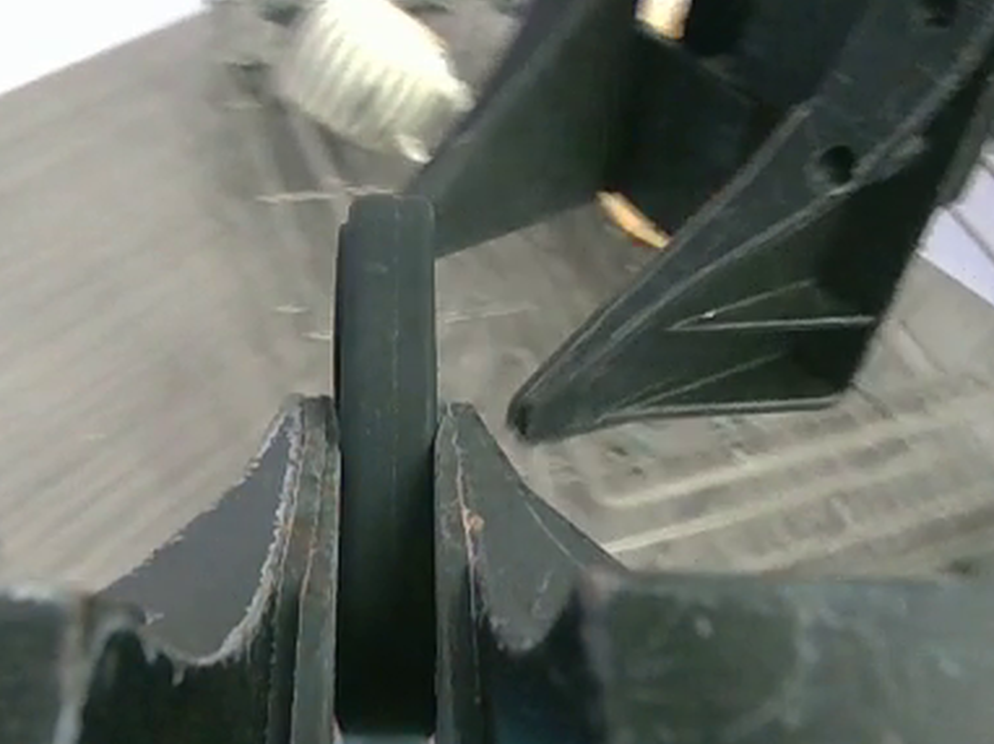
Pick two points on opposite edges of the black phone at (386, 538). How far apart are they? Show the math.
Physical size ≈ 7.0 cm
Endpoints: (386, 196), (386, 734)
Apparent size = 734 - 196 = 538 px
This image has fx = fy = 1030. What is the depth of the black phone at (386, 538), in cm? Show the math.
Distance from the camera = focal length · physical size / apparent size = 1030 · 7.0 / 538 = 13.4 cm
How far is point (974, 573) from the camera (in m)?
0.615
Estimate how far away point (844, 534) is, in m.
0.610
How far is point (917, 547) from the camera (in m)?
0.618
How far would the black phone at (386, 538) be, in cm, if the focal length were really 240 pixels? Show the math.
Distance from the camera = focal length · physical size / apparent size = 240 · 7.0 / 538 = 3.1 cm
